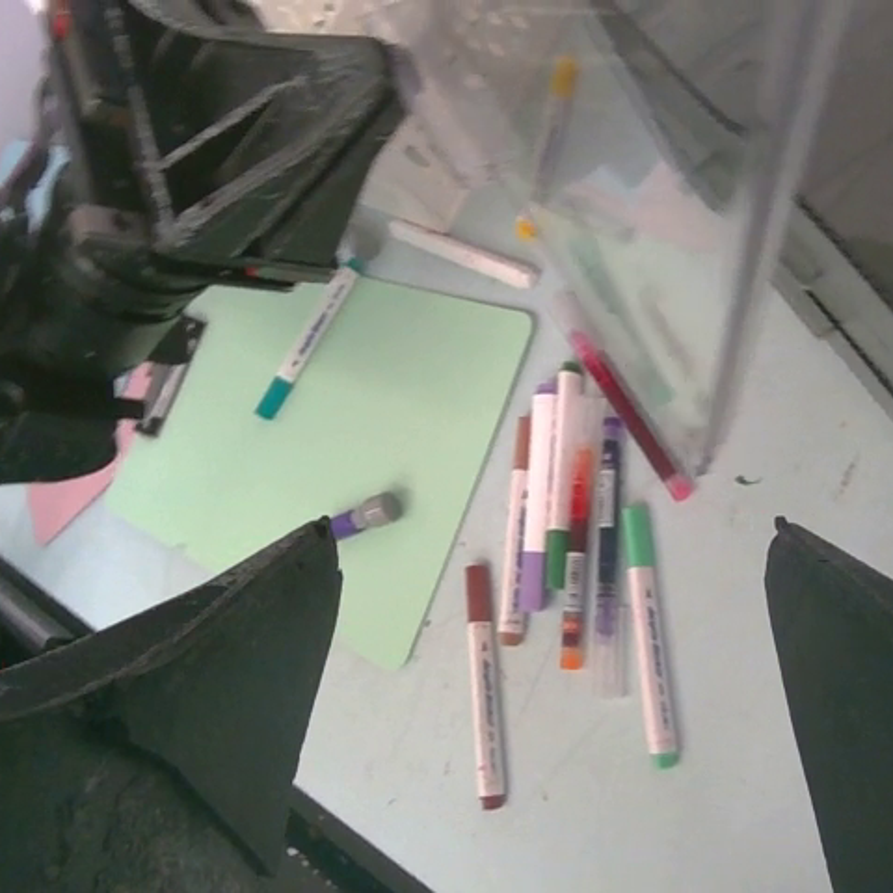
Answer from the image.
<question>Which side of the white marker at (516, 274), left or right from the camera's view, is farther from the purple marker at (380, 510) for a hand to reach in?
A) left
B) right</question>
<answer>B) right</answer>
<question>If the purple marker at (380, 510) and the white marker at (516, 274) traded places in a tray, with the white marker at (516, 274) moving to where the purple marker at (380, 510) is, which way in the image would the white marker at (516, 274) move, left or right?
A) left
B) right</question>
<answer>A) left</answer>
